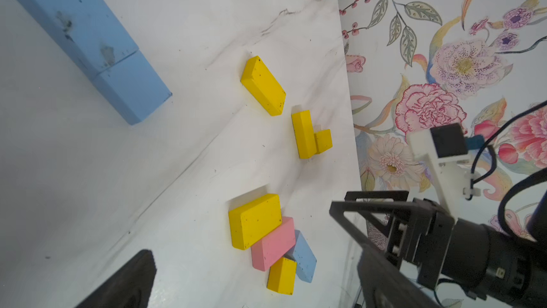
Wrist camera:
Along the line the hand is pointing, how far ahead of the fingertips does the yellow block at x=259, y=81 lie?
Still 16 centimetres.
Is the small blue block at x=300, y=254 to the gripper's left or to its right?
It's right for the small blue block at x=300, y=254.
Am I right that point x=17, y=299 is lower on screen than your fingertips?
Yes.
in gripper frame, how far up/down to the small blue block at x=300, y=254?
The gripper should go 14 centimetres down.
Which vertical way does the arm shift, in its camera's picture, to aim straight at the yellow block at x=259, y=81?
Up, in the camera frame.
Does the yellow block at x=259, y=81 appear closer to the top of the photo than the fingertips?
Yes.
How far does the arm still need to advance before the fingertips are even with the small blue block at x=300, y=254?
The small blue block at x=300, y=254 is 11 centimetres ahead.
